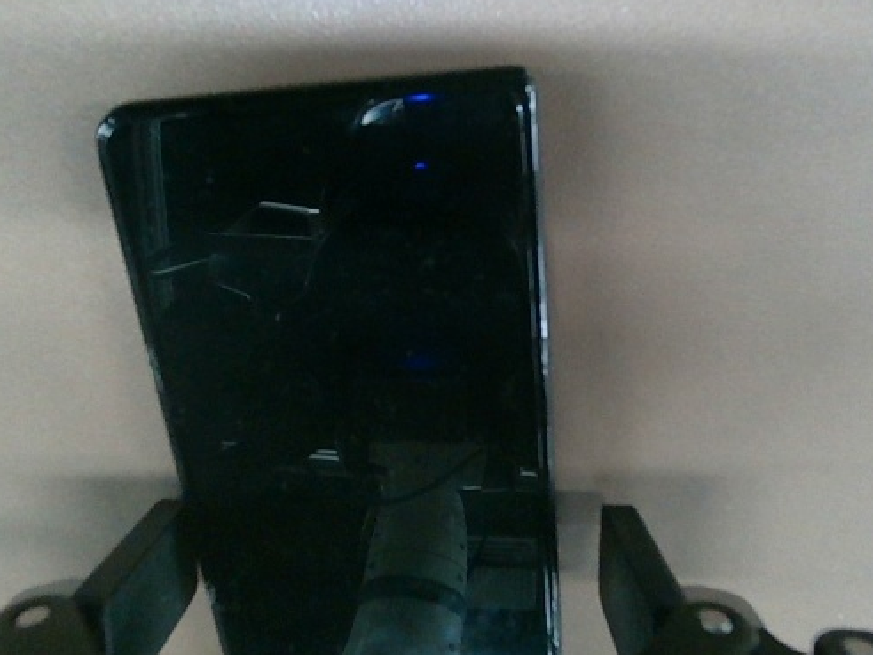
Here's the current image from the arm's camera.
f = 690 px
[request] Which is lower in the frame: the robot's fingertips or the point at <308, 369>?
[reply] The robot's fingertips are lower in the frame.
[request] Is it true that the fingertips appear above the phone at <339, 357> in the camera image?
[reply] No.
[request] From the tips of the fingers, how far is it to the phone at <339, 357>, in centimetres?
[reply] My estimate: 6.4 centimetres.
